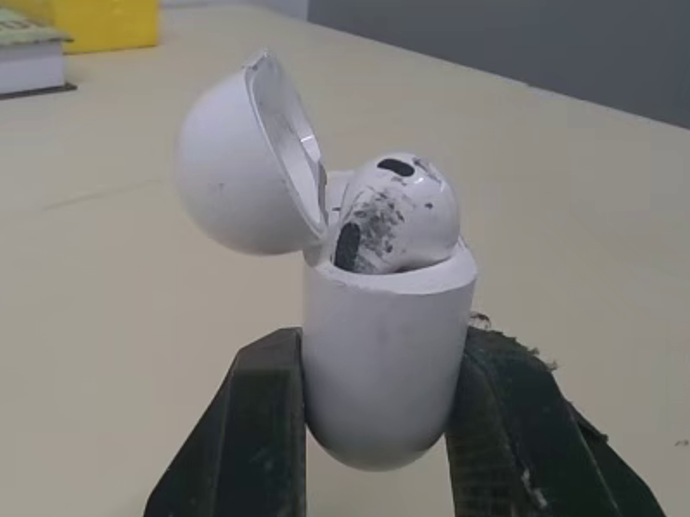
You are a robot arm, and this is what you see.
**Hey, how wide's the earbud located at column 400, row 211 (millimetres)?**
13 mm

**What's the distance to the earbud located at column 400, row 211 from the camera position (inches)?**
2.9 in

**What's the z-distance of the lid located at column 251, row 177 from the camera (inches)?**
2.8 in

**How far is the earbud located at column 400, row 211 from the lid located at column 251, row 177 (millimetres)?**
16 mm

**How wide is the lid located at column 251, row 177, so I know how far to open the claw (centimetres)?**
1.7 cm

